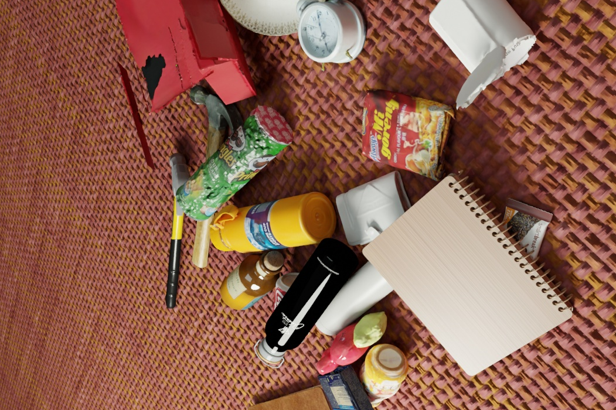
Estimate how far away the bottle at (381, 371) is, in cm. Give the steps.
Edges: (377, 344), (376, 406)
Real size parallel to the image plane ≈ 8.9 cm
Apparent size = sqrt((377 - 376)^2 + (406 - 344)^2) = 62 px
Focal length ≈ 540 px
Distance = focal length * real size / apparent size = 540 * 8.9 / 62 = 77.5 cm
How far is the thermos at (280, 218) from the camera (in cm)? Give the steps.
Edges: (209, 234), (336, 214)
Real size parallel to the image plane ≈ 20.2 cm
Apparent size = sqrt((336 - 209)^2 + (234 - 214)^2) = 129 px
Distance = focal length * real size / apparent size = 540 * 20.2 / 129 = 84.6 cm
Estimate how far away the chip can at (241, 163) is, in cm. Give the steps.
Edges: (184, 213), (282, 115)
Real size parallel to the image plane ≈ 21.9 cm
Apparent size = sqrt((282 - 184)^2 + (213 - 115)^2) = 139 px
Distance = focal length * real size / apparent size = 540 * 21.9 / 139 = 85.1 cm
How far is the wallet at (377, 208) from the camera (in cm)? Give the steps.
Edges: (342, 226), (408, 198)
Real size parallel to the image plane ≈ 10.0 cm
Apparent size = sqrt((408 - 342)^2 + (226 - 198)^2) = 72 px
Distance = focal length * real size / apparent size = 540 * 10.0 / 72 = 75.0 cm
